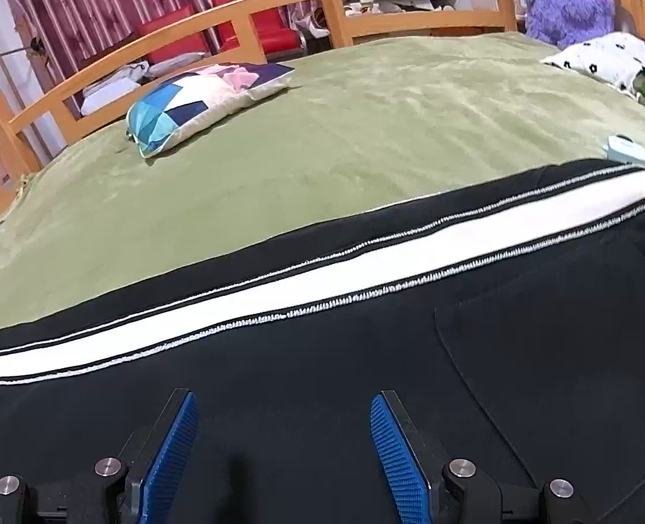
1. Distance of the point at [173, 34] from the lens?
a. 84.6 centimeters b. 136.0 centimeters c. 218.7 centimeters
a
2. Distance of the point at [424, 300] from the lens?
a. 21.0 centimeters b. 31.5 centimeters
a
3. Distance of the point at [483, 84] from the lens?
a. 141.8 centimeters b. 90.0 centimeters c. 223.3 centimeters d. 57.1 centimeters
d
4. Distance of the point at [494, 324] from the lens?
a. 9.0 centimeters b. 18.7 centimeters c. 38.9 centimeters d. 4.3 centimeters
b
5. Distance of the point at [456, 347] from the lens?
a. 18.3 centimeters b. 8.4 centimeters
a
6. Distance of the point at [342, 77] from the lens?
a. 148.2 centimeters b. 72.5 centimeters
b
